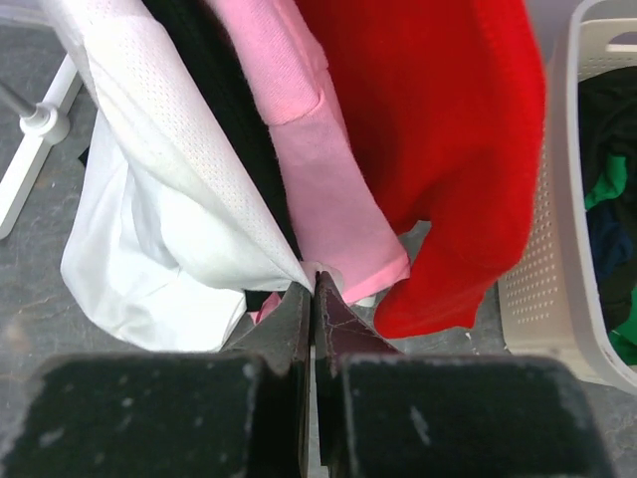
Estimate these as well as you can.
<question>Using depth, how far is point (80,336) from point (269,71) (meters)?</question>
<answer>~0.496 meters.</answer>
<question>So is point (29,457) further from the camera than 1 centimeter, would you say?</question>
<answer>Yes.</answer>
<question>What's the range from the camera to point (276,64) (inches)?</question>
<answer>~4.6 inches.</answer>
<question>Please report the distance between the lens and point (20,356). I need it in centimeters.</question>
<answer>~48.1 centimeters.</answer>
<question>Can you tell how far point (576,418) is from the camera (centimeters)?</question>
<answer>~3.1 centimeters.</answer>
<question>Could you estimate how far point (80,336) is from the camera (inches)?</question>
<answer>~19.1 inches.</answer>
